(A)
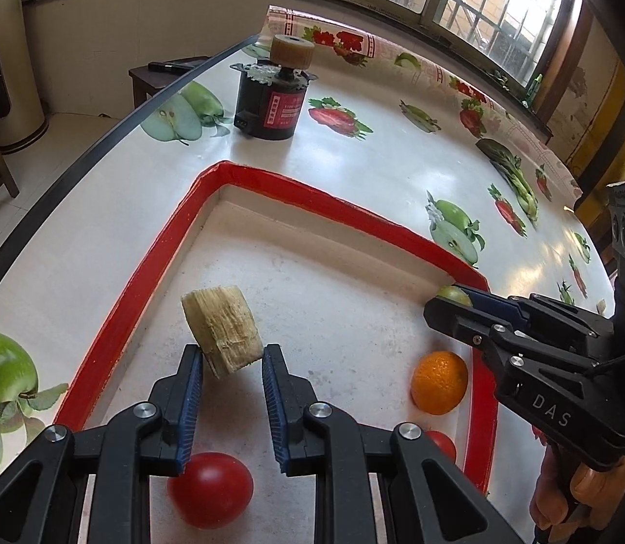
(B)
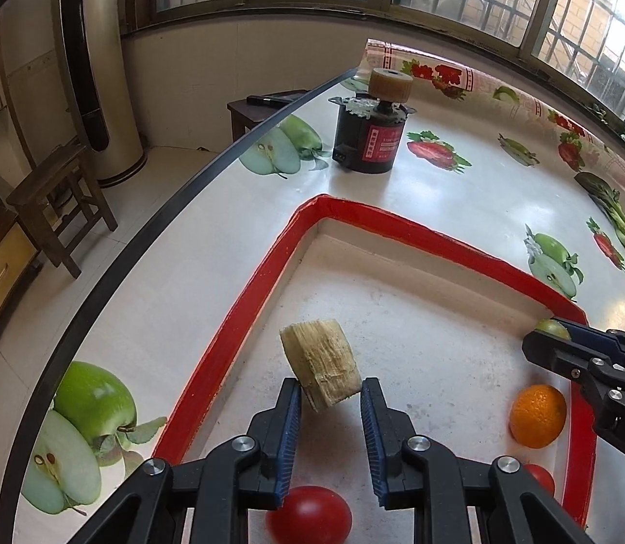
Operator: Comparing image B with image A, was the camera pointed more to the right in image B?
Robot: no
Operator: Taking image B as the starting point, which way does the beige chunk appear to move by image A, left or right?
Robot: left
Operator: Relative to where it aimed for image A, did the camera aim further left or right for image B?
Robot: left
